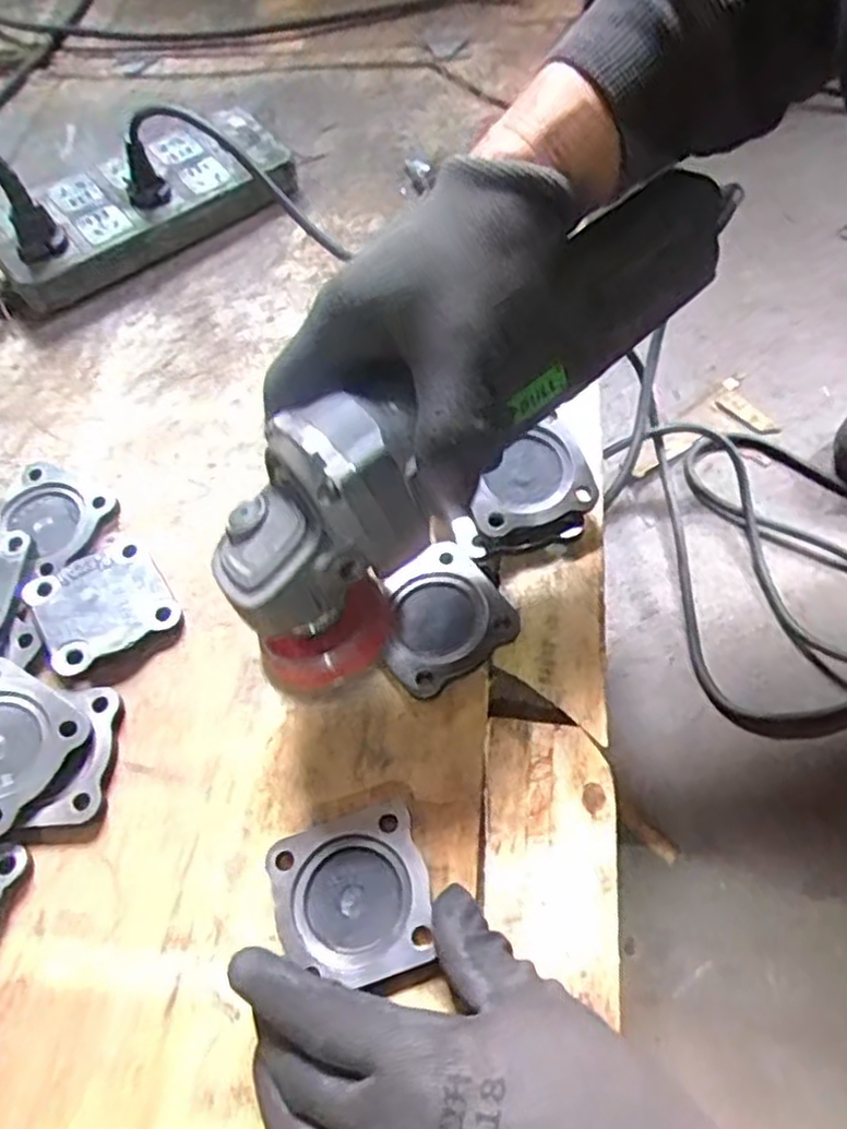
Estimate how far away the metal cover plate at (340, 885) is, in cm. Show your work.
Edges: (326, 823), (378, 986)
Physical size ≈ 7.5 cm
Size in the image = √((378 − 326)² + (986 − 823)²) = 171 px
Focal length ≈ 790 px
Depth = focal length × physical size ÷ size in the image = 790 × 7.5 ÷ 171 = 34.6 cm
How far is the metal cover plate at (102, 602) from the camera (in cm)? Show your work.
Edges: (40, 636), (163, 576)
Physical size ≈ 7.5 cm
Size in the image = √((163 − 40)² + (636 − 576)²) = 137 px
Depth = focal length × physical size ÷ size in the image = 790 × 7.5 ÷ 137 = 43.2 cm
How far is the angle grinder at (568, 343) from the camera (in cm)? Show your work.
Edges: (210, 570), (719, 252)
Physical size ≈ 25.5 cm
Size in the image = √((719 − 210)² + (570 − 252)²) = 600 px
Depth = focal length × physical size ÷ size in the image = 790 × 25.5 ÷ 600 = 33.6 cm
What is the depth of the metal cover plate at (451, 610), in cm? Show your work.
Edges: (386, 668), (498, 586)
Physical size ≈ 7.3 cm
Size in the image = √((498 − 386)² + (668 − 586)²) = 139 px
Depth = focal length × physical size ÷ size in the image = 790 × 7.3 ÷ 139 = 41.5 cm
